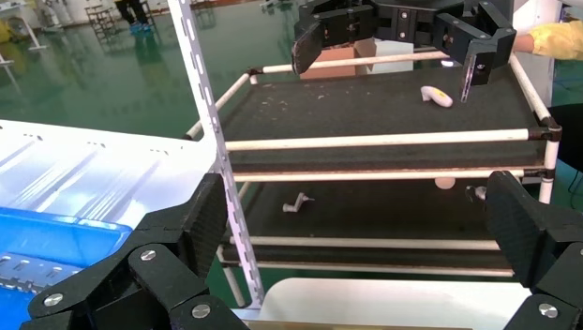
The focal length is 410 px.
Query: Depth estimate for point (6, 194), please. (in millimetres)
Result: approximately 647 mm
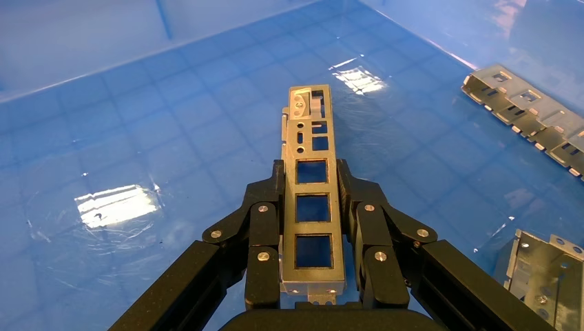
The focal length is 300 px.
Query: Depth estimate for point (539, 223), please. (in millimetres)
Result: approximately 190 mm
